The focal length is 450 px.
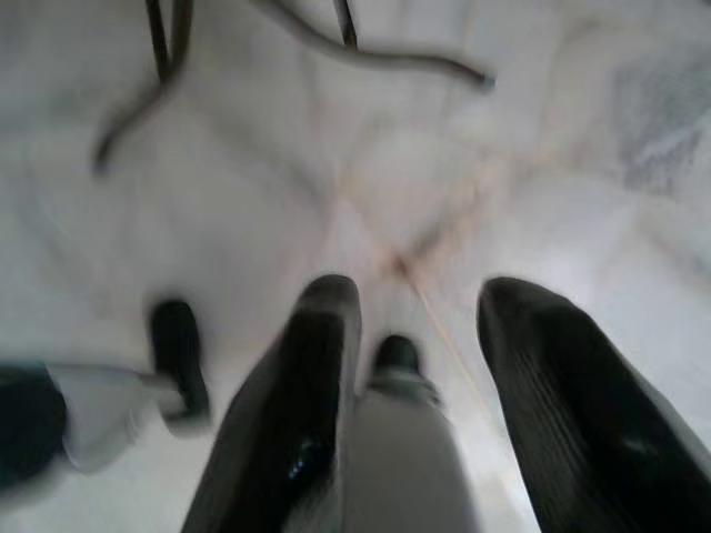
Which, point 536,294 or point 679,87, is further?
point 679,87

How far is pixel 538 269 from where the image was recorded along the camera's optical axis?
2.126 feet

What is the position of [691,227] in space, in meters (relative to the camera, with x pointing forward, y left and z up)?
(0.645, -0.483, 0.051)

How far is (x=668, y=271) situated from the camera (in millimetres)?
639

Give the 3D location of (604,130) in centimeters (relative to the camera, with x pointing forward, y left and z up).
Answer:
(67.0, -37.1, 19.8)

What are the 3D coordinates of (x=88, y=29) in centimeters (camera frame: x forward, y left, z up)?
(88.6, 53.6, 46.4)

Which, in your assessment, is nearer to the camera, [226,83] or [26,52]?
[226,83]

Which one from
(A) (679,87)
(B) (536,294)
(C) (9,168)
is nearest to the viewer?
(B) (536,294)

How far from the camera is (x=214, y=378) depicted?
66.0 centimetres

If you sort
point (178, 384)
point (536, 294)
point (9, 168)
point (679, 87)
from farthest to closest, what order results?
1. point (9, 168)
2. point (679, 87)
3. point (178, 384)
4. point (536, 294)

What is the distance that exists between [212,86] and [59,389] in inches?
23.17

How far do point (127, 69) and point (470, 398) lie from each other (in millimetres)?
860

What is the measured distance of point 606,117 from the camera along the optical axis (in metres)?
0.673

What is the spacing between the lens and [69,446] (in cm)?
37.3

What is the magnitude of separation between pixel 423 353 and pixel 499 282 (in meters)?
0.566

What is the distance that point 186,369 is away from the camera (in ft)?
1.923

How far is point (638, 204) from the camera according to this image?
0.653m

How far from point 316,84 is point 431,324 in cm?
41.6

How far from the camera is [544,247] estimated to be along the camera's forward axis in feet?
2.136

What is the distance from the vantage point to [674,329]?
63.0 centimetres

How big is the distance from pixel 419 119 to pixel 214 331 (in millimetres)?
445

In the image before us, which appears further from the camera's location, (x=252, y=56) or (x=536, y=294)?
(x=252, y=56)

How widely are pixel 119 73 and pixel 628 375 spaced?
1.018 metres
